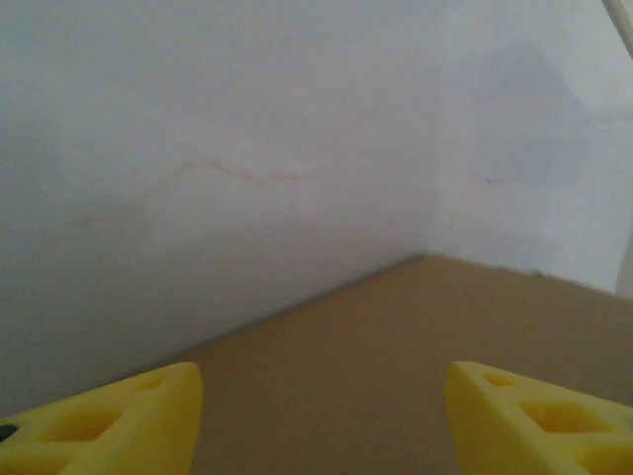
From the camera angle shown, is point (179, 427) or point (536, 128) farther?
point (536, 128)

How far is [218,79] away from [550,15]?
0.332 metres

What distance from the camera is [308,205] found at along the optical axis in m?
0.222

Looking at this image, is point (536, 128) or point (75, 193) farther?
point (536, 128)

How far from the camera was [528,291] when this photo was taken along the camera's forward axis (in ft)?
0.727

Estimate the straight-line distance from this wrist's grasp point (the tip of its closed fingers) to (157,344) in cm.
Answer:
11.9

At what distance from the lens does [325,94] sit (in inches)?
8.47

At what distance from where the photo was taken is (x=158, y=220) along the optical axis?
0.568 feet

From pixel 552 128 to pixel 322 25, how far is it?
29.5 centimetres

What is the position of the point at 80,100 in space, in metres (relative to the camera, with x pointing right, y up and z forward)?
(-0.090, 0.052, 0.147)

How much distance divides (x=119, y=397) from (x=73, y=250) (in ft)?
0.342

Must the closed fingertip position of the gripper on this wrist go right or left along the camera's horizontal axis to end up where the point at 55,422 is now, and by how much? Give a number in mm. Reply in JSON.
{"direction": "left", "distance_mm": 46}

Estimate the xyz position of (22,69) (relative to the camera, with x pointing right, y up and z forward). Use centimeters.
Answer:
(-10.4, 5.9, 13.6)

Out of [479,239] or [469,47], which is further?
[479,239]

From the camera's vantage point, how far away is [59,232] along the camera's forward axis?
15.1 centimetres

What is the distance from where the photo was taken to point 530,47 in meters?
0.335

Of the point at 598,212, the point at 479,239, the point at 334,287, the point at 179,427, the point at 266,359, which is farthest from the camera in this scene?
the point at 598,212

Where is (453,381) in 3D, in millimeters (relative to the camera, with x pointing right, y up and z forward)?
(31, -33, 89)

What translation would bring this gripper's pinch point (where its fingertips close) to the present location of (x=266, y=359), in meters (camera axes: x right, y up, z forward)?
(-0.025, -0.021, 0.085)

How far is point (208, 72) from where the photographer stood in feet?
0.573

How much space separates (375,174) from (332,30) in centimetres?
8.7

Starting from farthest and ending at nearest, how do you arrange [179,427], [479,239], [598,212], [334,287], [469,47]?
[598,212] > [479,239] > [469,47] > [334,287] > [179,427]

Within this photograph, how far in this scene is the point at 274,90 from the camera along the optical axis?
0.196 metres

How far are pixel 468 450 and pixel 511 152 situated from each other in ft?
1.069

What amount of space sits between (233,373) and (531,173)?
34.5cm

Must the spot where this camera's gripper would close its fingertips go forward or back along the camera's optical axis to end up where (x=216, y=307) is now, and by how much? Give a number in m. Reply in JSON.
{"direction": "forward", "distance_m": 0.104}

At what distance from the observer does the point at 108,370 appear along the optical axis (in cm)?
17.1
